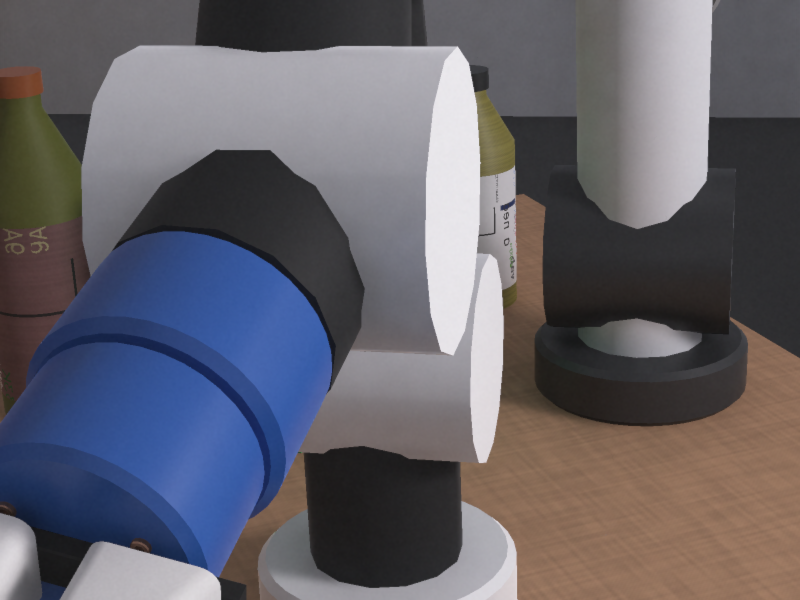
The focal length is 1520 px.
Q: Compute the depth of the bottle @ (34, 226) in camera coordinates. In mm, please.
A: approximately 911 mm
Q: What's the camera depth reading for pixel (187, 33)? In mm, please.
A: approximately 4513 mm
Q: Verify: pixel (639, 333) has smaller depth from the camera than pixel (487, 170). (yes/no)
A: yes
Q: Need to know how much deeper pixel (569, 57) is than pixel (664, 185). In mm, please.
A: approximately 3446 mm
